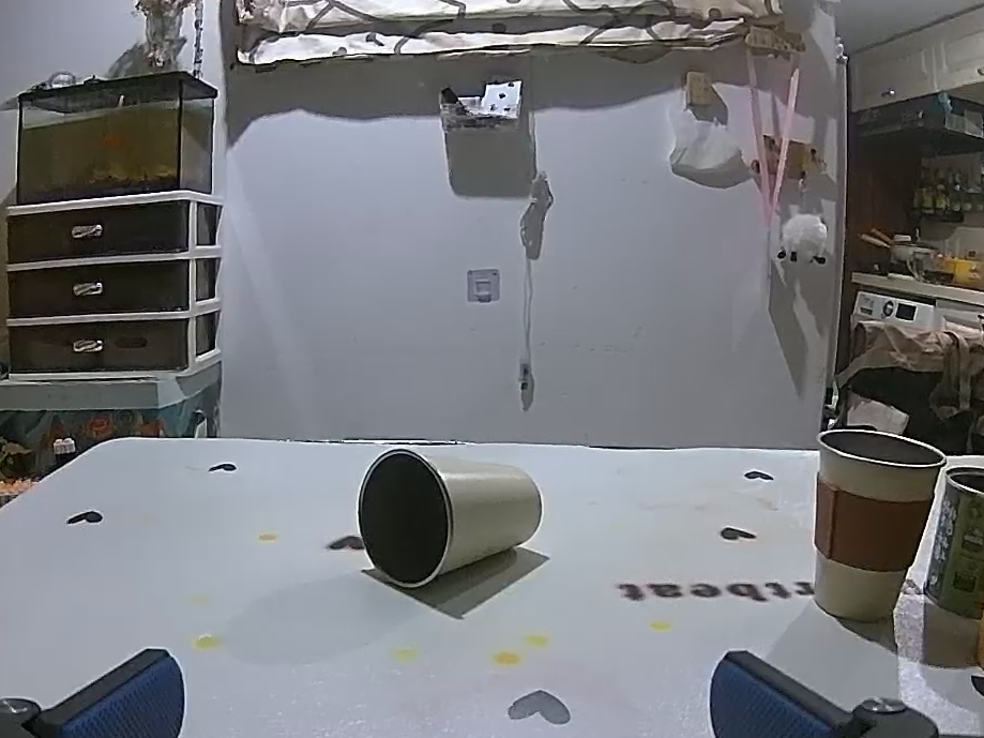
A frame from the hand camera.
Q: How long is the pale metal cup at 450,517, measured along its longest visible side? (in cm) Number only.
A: 11.2
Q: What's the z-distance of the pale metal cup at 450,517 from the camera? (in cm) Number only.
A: 44.7
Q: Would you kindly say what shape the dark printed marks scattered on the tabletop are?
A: Heart-shaped
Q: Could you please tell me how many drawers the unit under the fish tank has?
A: Three drawers
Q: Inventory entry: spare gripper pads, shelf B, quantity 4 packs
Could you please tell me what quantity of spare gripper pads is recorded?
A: 4 packs
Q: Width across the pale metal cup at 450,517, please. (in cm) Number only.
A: 7.7
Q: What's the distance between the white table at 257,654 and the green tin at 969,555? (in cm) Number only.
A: 42.2
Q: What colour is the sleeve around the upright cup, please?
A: Brown
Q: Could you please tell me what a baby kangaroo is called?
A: A joey
